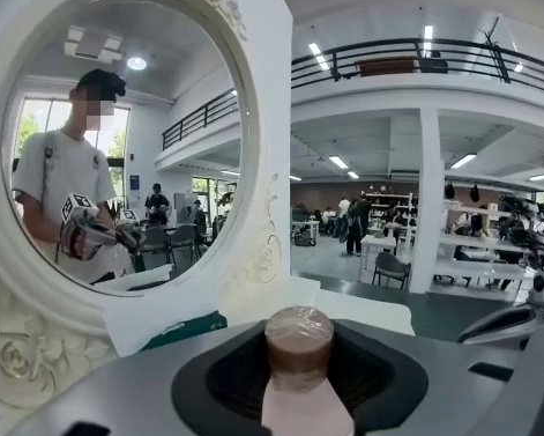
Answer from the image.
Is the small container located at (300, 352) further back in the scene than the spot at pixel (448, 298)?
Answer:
no
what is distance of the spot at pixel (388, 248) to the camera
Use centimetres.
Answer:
about 248.3 cm
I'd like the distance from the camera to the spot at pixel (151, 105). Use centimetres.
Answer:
about 440.1 cm
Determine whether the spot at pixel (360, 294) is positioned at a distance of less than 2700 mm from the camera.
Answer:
yes
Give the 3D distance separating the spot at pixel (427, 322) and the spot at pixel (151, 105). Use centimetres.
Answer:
about 750.7 cm
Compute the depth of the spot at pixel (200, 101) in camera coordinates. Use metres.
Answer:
about 4.030 m
